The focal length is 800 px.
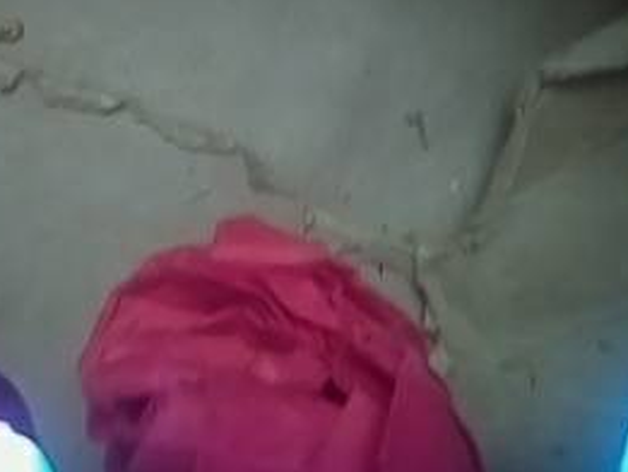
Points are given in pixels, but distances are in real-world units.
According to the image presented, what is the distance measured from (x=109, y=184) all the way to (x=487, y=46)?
6.8 centimetres

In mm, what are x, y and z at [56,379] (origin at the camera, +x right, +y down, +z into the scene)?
(-43, 24, 134)

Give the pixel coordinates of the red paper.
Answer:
(280, 453)

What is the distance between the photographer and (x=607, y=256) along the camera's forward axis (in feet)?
0.453

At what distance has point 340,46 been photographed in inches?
5.22

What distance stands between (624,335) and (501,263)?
2.8 centimetres

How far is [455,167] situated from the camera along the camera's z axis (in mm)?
138

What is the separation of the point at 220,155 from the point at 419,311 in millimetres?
44

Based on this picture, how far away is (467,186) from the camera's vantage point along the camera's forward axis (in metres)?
0.138

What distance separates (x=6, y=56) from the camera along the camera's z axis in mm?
125

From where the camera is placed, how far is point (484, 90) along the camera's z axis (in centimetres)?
13.6

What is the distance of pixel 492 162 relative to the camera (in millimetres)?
138

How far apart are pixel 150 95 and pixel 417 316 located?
5.9 cm

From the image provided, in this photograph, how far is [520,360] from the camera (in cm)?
14.3

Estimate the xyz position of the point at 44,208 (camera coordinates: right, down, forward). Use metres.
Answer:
(-0.044, -0.004, 0.130)
